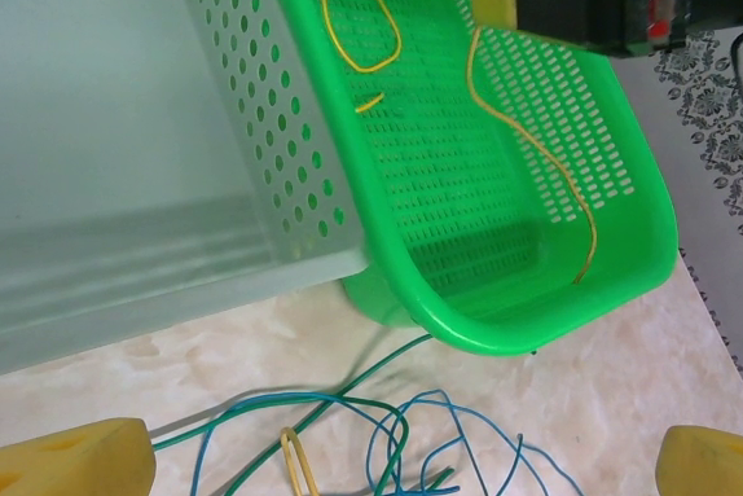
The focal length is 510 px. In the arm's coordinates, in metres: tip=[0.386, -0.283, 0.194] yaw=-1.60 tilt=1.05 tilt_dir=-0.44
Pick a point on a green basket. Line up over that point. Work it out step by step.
Green basket: pixel (478, 228)
Going straight down, the gripper lands at: (177, 484)
Offset right in the picture ≈ 0.177 m
Offset up in the picture ≈ 0.182 m
Picture right, in the arm's axes = (cos(yaw), sin(yaw)) = (cos(-1.60), sin(-1.60)) = (-0.029, -1.000)
Picture up, in the arm's axes = (-sin(yaw), cos(yaw)) = (1.000, -0.029)
Move = offset right · picture right + offset up · picture up = 0.177 · (-0.029, -1.000) + 0.182 · (1.000, -0.029) = (0.177, -0.182) m
Target = tip + move = (0.386, -0.283) + (0.177, -0.182) = (0.563, -0.465) m
Distance to move = √(0.177² + (-0.182)²) = 0.254 m
Lined up to begin with (within 0.02 m)? 0.254 ≥ 0.02, so no
